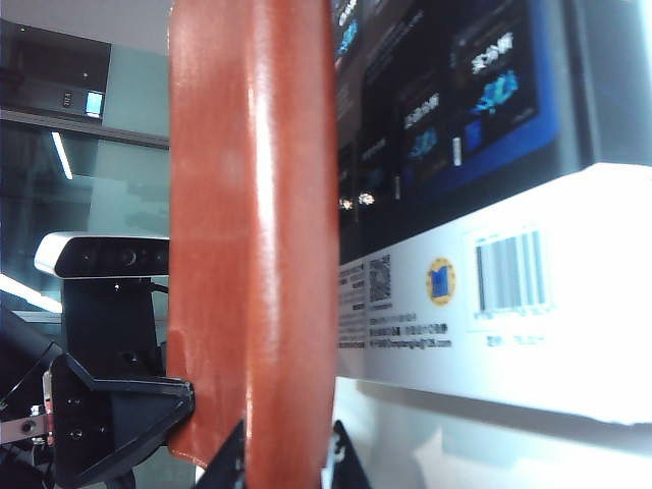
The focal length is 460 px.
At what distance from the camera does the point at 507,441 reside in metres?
0.152

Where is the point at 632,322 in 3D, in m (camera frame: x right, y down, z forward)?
(0.061, 0.016, 0.095)

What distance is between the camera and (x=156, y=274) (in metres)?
0.273

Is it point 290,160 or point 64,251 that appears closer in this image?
point 290,160

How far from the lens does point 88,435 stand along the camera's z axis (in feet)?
0.728

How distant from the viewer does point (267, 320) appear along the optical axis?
0.083 m

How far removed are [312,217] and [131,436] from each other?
183 mm

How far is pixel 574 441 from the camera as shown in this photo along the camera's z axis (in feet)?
0.424

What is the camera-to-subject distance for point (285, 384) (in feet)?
0.271

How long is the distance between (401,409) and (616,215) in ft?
0.472

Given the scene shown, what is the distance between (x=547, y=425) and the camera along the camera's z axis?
0.138 meters

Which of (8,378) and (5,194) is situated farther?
(5,194)

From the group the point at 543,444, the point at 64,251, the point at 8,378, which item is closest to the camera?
the point at 543,444

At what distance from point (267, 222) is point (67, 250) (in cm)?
20.4

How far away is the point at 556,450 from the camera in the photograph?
0.442 feet

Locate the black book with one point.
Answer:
(458,113)

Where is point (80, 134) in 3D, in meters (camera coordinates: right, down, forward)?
(-1.187, -0.512, 2.203)

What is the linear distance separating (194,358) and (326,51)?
0.480 ft

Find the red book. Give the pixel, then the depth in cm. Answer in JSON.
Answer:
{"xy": [256, 234], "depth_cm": 8.6}
